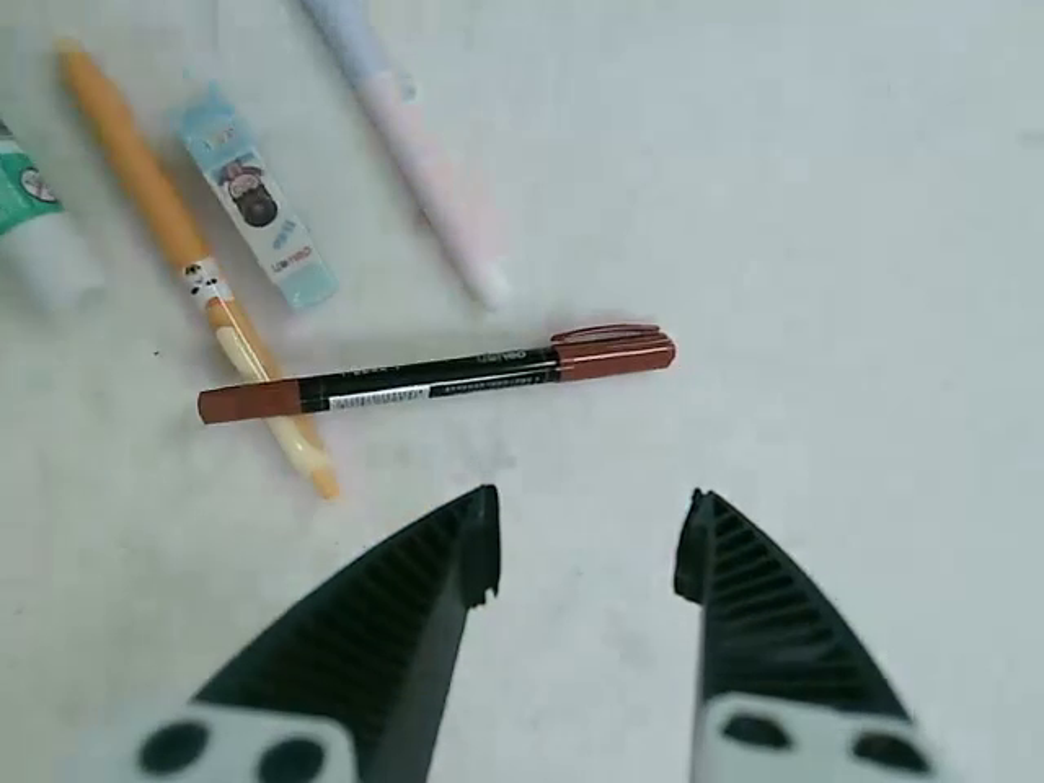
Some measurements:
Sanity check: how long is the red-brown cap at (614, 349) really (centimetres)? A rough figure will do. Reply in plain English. Judging from the image, the red-brown cap at (614, 349) is about 4 cm long.
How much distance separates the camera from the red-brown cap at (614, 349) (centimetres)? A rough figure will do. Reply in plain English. Relative to the camera, the red-brown cap at (614, 349) sits at a depth of 22 cm.
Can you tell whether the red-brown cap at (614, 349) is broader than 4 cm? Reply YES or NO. NO
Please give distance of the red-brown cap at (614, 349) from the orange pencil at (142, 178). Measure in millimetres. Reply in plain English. The distance from the red-brown cap at (614, 349) to the orange pencil at (142, 178) is 134 mm.
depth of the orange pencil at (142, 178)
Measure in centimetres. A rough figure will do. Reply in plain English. In camera coordinates, the orange pencil at (142, 178) has a depth of 19 cm.
